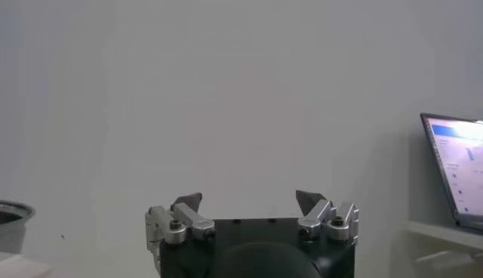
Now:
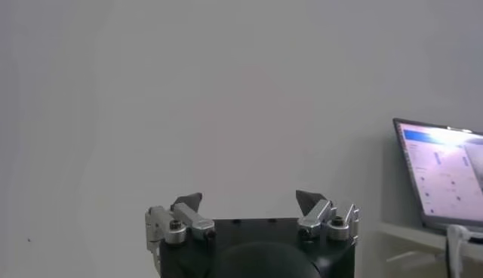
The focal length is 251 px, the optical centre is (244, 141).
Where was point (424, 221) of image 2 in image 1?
[458, 220]
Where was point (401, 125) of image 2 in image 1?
[429, 120]
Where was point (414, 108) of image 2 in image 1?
[442, 102]
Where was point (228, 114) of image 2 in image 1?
[251, 113]
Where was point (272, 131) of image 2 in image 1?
[295, 130]
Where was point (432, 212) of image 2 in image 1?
[466, 211]
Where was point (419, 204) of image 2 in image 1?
[451, 202]
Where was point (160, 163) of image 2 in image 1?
[186, 163]
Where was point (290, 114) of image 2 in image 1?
[313, 112]
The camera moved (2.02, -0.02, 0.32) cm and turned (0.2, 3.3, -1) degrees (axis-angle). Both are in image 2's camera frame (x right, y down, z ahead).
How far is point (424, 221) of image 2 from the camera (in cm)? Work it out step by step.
Same point in image 1: (458, 220)
Lens distortion: small
Corrected for the turn = (458, 220) rotated by (-0.2, -3.3, 1) degrees = (433, 221)
Shift in x = 433 - 424 = 9 px, too small to triangulate
Depth by eye ≈ 49.3 cm
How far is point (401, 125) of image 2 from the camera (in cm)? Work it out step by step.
Same point in image 1: (429, 120)
Lens distortion: small
Corrected for the turn = (429, 120) rotated by (-0.2, -3.3, 1) degrees = (408, 125)
Shift in x = 408 - 401 = 7 px, too small to triangulate
Depth by eye ≈ 61.0 cm
